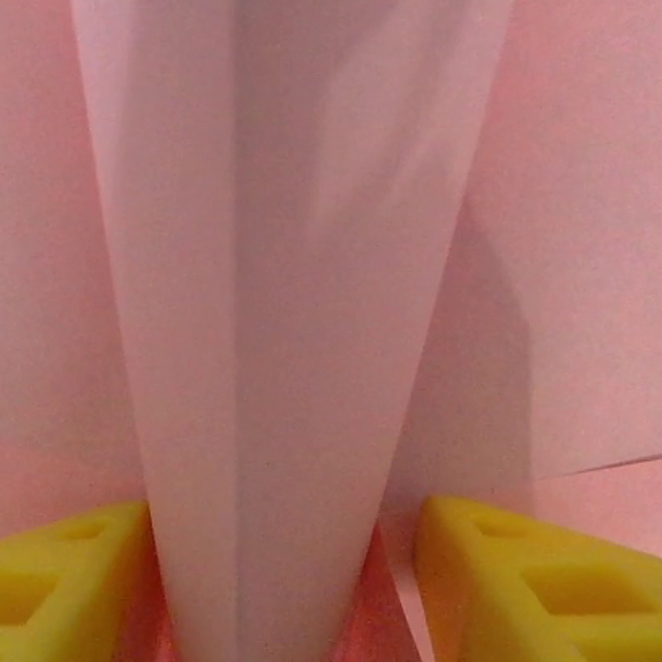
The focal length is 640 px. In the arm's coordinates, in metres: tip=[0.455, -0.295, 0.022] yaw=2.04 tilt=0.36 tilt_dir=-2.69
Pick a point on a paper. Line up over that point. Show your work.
Paper: at (161, 164)
Where the gripper would land: (287, 532)
Offset right in the picture: about -0.012 m
Offset up in the picture: about 0.050 m
Picture right, in the arm's axes = (cos(yaw), sin(yaw)) = (cos(2.04), sin(2.04)) = (-0.452, 0.892)
Picture up, in the arm's axes = (-sin(yaw), cos(yaw)) = (-0.892, -0.452)
Move = offset right * picture right + offset up * picture up = -0.012 * (-0.452, 0.892) + 0.050 * (-0.892, -0.452) = (-0.039, -0.033) m
Target = tip + move = (0.455, -0.295) + (-0.039, -0.033) = (0.416, -0.328) m
Length of the move = sqrt((-0.039)^2 + (-0.033)^2) = 0.051 m
Already lined up (within 0.02 m)? 0.051 >= 0.02, so no
